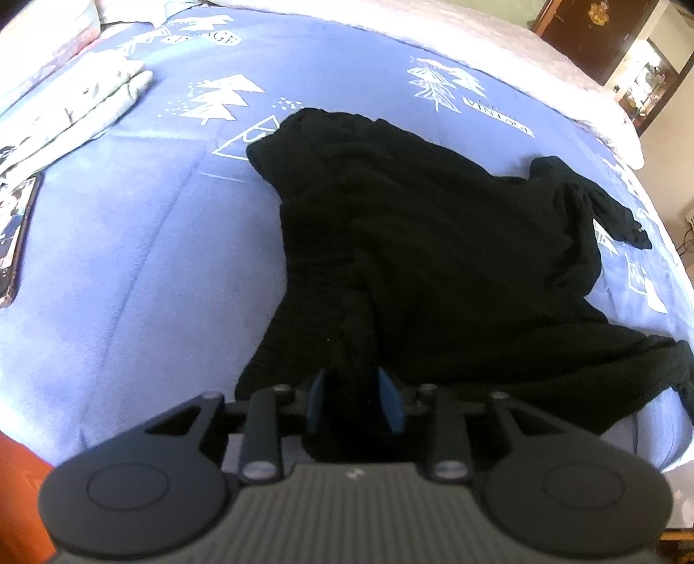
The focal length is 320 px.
How big is the depth gap between the surface at <260, 50> and the surface at <540, 237>, in millimetres? Number only.
=> 123
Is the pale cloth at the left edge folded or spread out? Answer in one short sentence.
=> The pale cloth is folded.
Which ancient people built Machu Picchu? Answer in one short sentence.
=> The Inca built Machu Picchu.
From this vantage point, how far off is the surface at <223, 254>, in millimetres? Number only.
=> 199
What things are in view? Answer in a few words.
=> Dark garment, patterned sheet, phone, folded cloth, gripper, door
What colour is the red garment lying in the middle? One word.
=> Black
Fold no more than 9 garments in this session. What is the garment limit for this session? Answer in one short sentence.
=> The limit is 9 garments.
What distance separates the point @ <434, 243> from the camera, in millimetres? Number only.
=> 203
